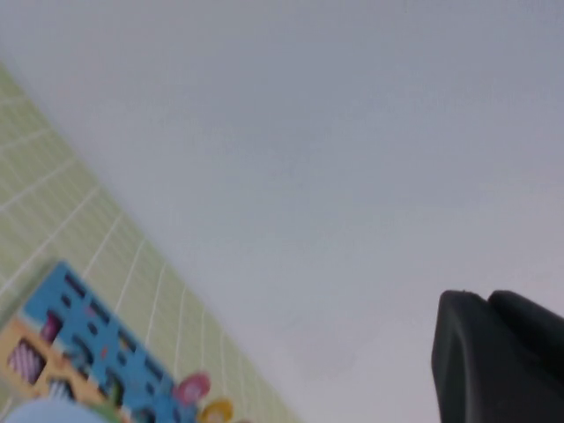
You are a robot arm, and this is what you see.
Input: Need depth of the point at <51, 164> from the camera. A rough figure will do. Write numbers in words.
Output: sixty-one centimetres
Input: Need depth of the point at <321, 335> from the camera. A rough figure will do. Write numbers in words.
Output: eighty-four centimetres
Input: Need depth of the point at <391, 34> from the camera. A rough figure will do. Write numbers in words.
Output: sixty-seven centimetres
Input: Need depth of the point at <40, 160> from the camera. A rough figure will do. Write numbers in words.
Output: fifty-nine centimetres
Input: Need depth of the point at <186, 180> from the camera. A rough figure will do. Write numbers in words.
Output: seventy-four centimetres
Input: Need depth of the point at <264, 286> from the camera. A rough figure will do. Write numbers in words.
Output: eighty centimetres
